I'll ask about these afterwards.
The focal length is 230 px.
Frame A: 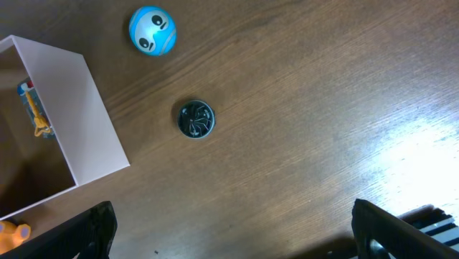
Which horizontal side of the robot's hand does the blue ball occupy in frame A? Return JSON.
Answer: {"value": "left"}
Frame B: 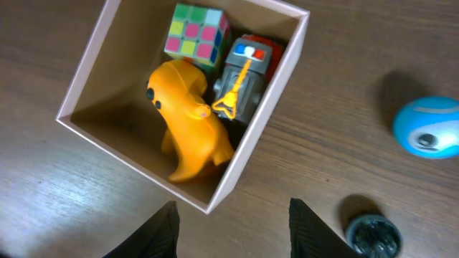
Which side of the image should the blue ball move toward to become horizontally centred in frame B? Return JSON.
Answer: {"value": "left"}
